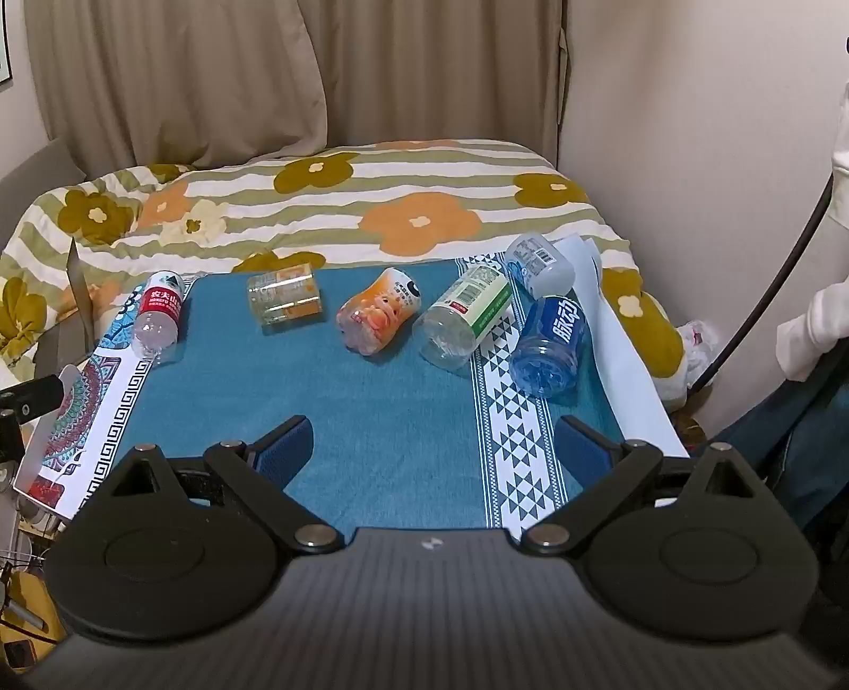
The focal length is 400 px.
For someone facing the camera, would it be right to tell them the blue bottle at (x=552, y=348) is on their left compared to the yellow-label bottle at (x=285, y=300)?
Answer: yes
If the image is split into two equal columns numbered 0 and 1 from the right, which holds the red-label bottle at (x=158, y=315), column 1 or column 0?
Answer: column 1
Suppose the blue bottle at (x=552, y=348) gets bumped rightward in the photo. Does that move it toward the centre?
Answer: no
Were this image turned on its side counterclockwise, would the green-label bottle at (x=465, y=317) be shown above or below the red-label bottle at (x=158, y=315)?
Answer: above
